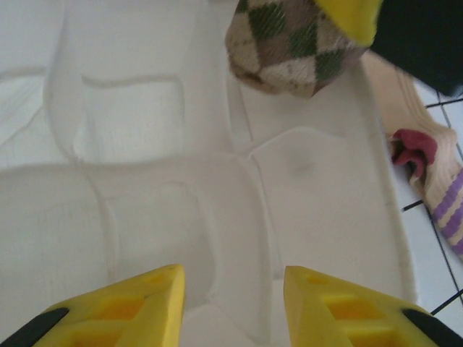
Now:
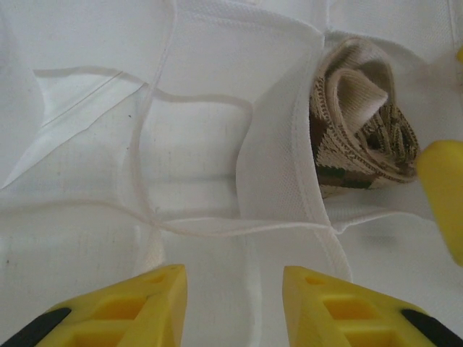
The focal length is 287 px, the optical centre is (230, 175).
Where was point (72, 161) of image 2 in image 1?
[19, 155]
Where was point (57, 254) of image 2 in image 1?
[20, 237]
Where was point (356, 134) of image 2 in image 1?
moved
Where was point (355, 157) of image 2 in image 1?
moved
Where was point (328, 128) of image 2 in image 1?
moved
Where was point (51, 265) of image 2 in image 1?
[16, 247]
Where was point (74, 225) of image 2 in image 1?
[31, 210]
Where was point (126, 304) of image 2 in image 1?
on the gripper
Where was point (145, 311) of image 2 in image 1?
on the gripper
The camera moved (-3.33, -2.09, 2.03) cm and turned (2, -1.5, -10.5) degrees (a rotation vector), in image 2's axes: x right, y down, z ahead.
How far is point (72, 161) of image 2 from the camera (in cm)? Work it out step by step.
Match in image 1: (19, 155)
Lens distortion: small
With the camera's turn undone = (19, 155) rotated by (-2, 1.5, 10.5) degrees = (37, 129)
Parallax in x = 37 - 72 = -35 px
Pixels from centre = 37 - 230 = -193 px
Depth = (focal length * move right - pixels from centre * move ahead) / parallax = (287 * (-3.33) - (-193) * 2.03) / (-35) = (-955.71 - (-391.79)) / (-35) = -563.92 / (-35) = 16.1 cm
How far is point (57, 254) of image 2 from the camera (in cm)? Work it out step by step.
Match in image 1: (20, 237)
Lens distortion: small
With the camera's turn undone = (20, 237) rotated by (-2, 1.5, 10.5) degrees = (22, 208)
Parallax in y = 208 - 254 = -46 px
Pixels from centre = 208 - 175 = 33 px
Depth = (focal length * move down - pixels from centre * move ahead) / parallax = (287 * (-2.09) - 33 * 2.03) / (-46) = (-599.83 - 66.99) / (-46) = -666.82 / (-46) = 14.5 cm
